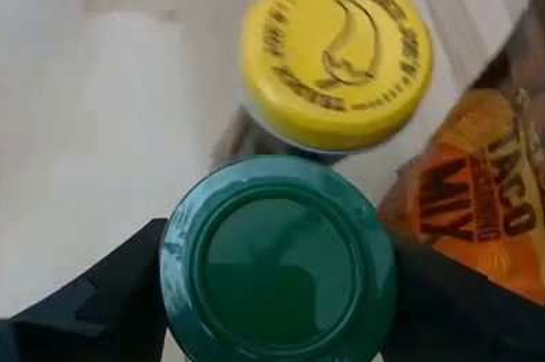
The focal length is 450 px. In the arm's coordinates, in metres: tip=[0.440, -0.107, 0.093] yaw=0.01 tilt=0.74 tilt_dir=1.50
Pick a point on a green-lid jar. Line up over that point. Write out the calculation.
Green-lid jar: at (278, 274)
Going straight down, the gripper lands at: (254, 243)
Error right in the picture ≈ -0.001 m
Error up in the picture ≈ -0.012 m
Picture right, in the arm's axes = (cos(yaw), sin(yaw)) = (cos(0.01), sin(0.01)) = (1.000, 0.010)
Picture up, in the arm's axes = (-sin(yaw), cos(yaw)) = (-0.010, 1.000)
Move = error right × picture right + error up × picture up = -0.001 × (1.000, 0.010) + (-0.012) × (-0.010, 1.000) = (-0.001, -0.012) m
Target = tip + move = (0.440, -0.107) + (-0.001, -0.012) = (0.439, -0.119) m
Distance to move = √((-0.001)² + (-0.012)²) = 0.012 m
Lined up to begin with (within 0.02 m)? 0.012 < 0.02, so yes
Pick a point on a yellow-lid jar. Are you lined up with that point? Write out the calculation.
Yellow-lid jar: at (335, 56)
Going straight down, the gripper lands at: (254, 243)
Error right in the picture ≈ 0.018 m
Error up in the picture ≈ 0.042 m
Picture right, in the arm's axes = (cos(yaw), sin(yaw)) = (cos(0.01), sin(0.01)) = (1.000, 0.010)
Picture up, in the arm's axes = (-sin(yaw), cos(yaw)) = (-0.010, 1.000)
Move = error right × picture right + error up × picture up = 0.018 × (1.000, 0.010) + 0.042 × (-0.010, 1.000) = (0.018, 0.042) m
Target = tip + move = (0.440, -0.107) + (0.018, 0.042) = (0.458, -0.065) m
Distance to move = √(0.018² + 0.042²) = 0.046 m
Lined up (within 0.02 m)? 0.046 ≥ 0.02, so no
